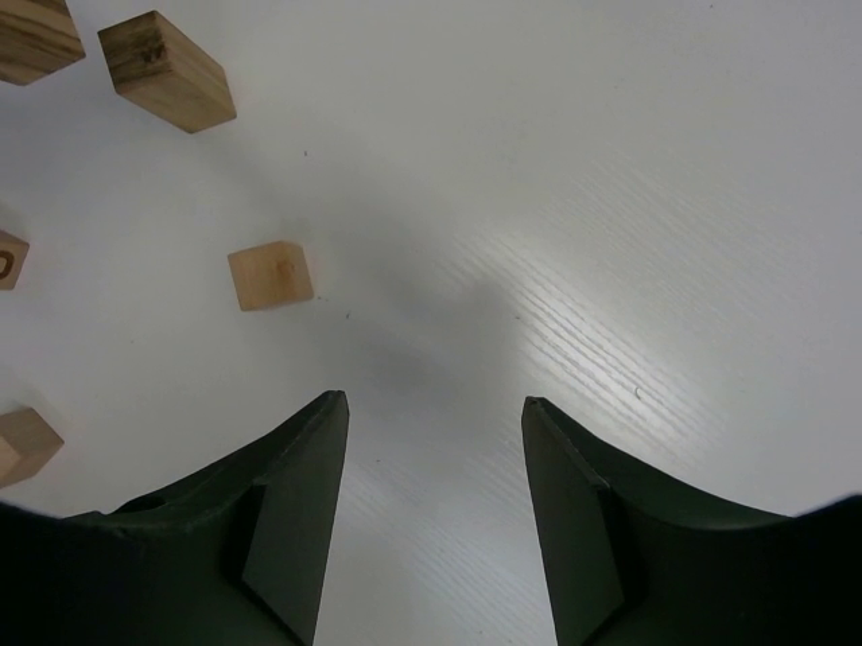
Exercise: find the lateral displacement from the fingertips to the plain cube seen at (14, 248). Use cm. left by 23.6 cm
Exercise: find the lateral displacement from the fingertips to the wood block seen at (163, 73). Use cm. left by 11.8 cm
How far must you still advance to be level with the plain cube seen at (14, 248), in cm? approx. 14.9 cm
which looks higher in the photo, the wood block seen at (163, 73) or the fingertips the wood block seen at (163, 73)
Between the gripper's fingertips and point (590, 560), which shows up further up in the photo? the gripper's fingertips
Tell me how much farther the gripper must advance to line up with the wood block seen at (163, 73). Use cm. approx. 15.6 cm
